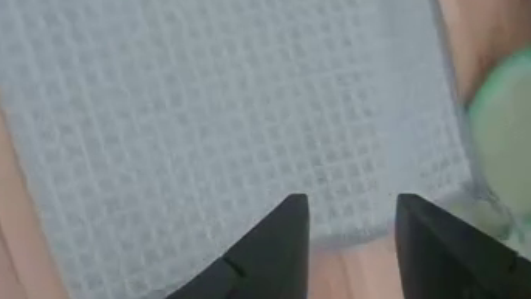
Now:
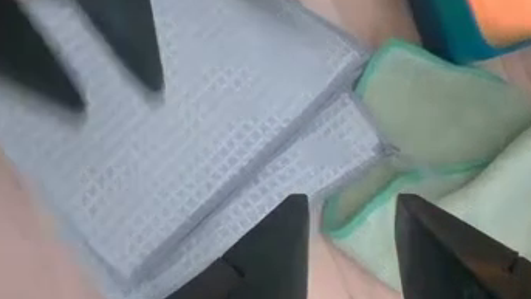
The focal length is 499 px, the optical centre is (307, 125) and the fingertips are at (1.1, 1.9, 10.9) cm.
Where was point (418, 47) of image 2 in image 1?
out of view
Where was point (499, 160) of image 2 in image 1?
out of view
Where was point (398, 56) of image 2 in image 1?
[527, 71]
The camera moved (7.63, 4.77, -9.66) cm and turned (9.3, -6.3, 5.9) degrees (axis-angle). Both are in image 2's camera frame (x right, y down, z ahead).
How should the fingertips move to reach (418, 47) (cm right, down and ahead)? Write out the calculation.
In image 1: out of view, so can't triangulate
Depth ≈ 33.9 cm
Right of the camera = (x - centre x) × depth / focal length = (418 - 307) × 33.9 / 499 = 7.5 cm
Down from the camera = (y - centre y) × depth / focal length = (47 - 125) × 33.9 / 499 = -5.3 cm
Offset = (right, down, depth) - fingertips = (7.5, -5.3, 33.9) - (1.1, 1.9, 10.9) = (6.4, -7.2, 23.0) cm
If I closed now, would that point be between the fingertips? no
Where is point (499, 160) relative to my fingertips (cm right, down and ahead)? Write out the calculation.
In image 1: out of view, so can't triangulate
Depth ≈ 32.9 cm
Right of the camera = (x - centre x) × depth / focal length = (499 - 307) × 32.9 / 499 = 12.7 cm
Down from the camera = (y - centre y) × depth / focal length = (160 - 125) × 32.9 / 499 = 2.3 cm
Offset = (right, down, depth) - fingertips = (12.7, 2.3, 32.9) - (1.1, 1.9, 10.9) = (11.6, 0.4, 22.0) cm
If I closed now, would that point be between the fingertips? no
